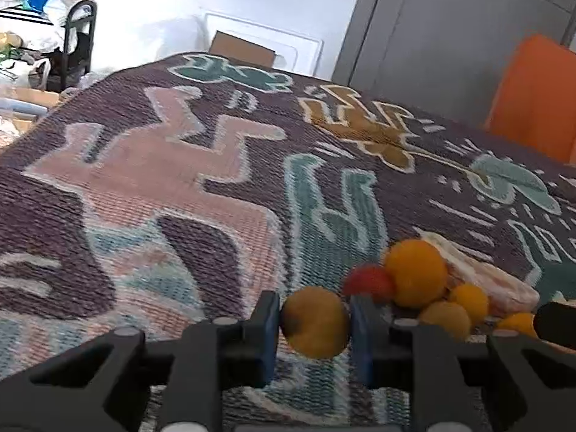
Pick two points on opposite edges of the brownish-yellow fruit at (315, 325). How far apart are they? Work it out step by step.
Real span ~ 2.2 cm
Endpoints: (315, 287), (315, 358)
Span in pixels = 358 - 287 = 71 px
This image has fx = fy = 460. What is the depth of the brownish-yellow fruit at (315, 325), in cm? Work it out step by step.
Distance = focal length * real span / span in pixels = 460 * 2.2 / 71 = 14.3 cm
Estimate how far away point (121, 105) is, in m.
0.330
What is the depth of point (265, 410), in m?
0.159
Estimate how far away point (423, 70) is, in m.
1.680
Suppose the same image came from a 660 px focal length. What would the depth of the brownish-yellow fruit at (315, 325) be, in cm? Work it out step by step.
Distance = focal length * real span / span in pixels = 660 * 2.2 / 71 = 20.5 cm
